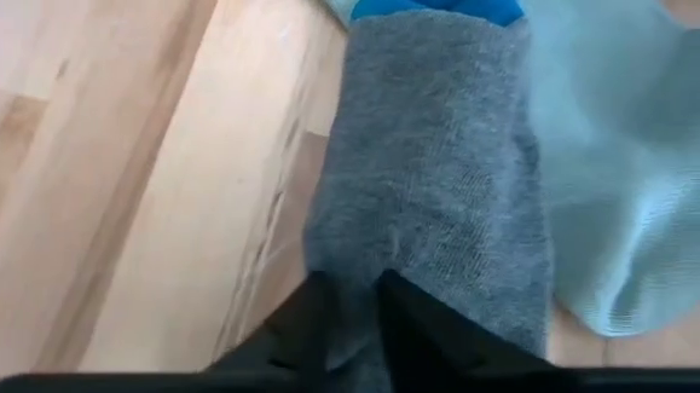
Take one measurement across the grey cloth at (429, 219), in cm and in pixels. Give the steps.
Actual span ~ 6.7 cm
Endpoints: (307, 233), (541, 208)
Span in the image = sqrt((541 - 307)**2 + (233 - 208)**2) = 235 px
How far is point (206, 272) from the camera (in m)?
0.111
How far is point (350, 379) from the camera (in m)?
0.096
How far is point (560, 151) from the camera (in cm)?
11.6
